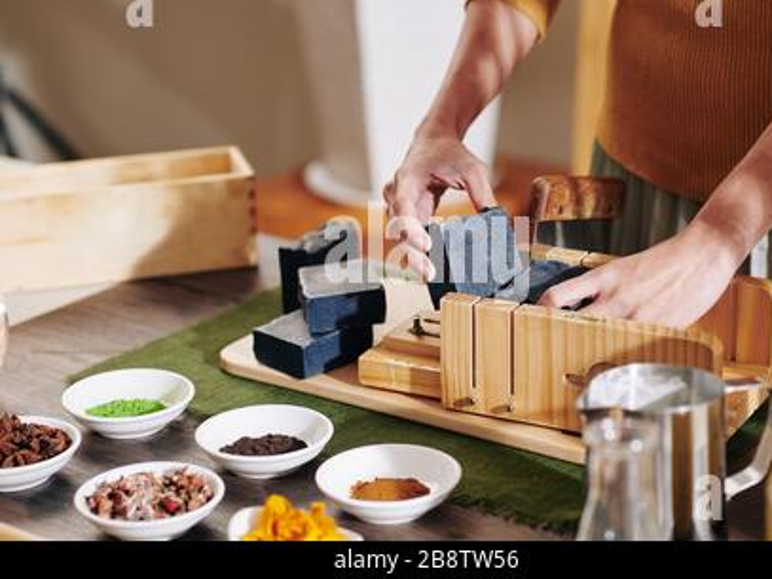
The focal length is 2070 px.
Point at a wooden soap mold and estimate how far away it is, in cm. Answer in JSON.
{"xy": [516, 433], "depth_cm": 136.3}
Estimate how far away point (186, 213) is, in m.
1.724
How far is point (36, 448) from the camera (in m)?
1.322
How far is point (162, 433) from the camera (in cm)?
139.1
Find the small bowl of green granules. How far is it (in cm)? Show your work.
Location: (128, 401)
Opposite edges: (65, 407), (194, 393)
Size in pixels = sqrt((194 - 65)^2 + (407 - 393)^2) = 130 px
Actual size: about 8.9 cm
Depth = focal length * actual size / size in pixels = 2070 * 8.9 / 130 = 141.7 cm
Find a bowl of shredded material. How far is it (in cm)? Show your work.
Location: (150, 500)
Opposite edges: (76, 507), (224, 492)
Size in pixels = sqrt((224 - 76)^2 + (507 - 492)^2) = 149 px
Actual size: about 9.0 cm
Depth = focal length * actual size / size in pixels = 2070 * 9.0 / 149 = 125.0 cm
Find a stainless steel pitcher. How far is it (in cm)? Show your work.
Location: (687, 439)
Opposite edges: (630, 365), (731, 496)
Size in pixels = sqrt((731 - 630)^2 + (496 - 365)^2) = 165 px
Actual size: about 9.5 cm
Depth = focal length * actual size / size in pixels = 2070 * 9.5 / 165 = 119.2 cm
